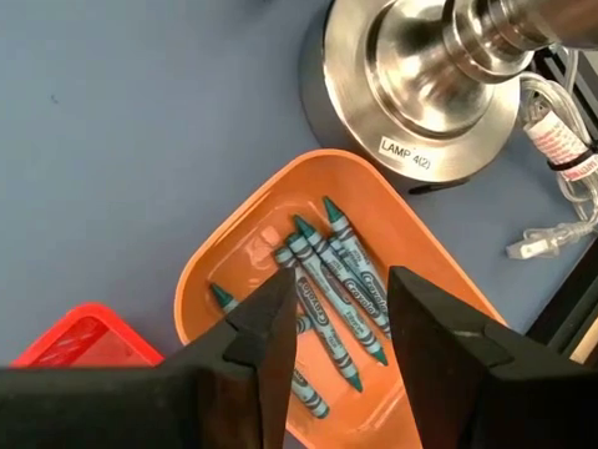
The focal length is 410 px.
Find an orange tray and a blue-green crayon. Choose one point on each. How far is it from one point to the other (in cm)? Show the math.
Orange tray: pixel (368, 422), depth ≈ 22.2 cm
Blue-green crayon: pixel (328, 284), depth ≈ 21.4 cm
Offset across the image ≈ 8.0 cm
Depth offset = 22.2 - 21.4 = 0.8 cm
Total distance = √(offset across the image² + depth offset²) = √(8.0² + 0.8²) = 8.0 cm
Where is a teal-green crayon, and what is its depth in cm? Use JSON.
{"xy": [339, 222], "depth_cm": 21.6}
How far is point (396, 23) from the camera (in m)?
0.197
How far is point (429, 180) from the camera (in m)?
0.212
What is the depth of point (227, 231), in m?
0.156
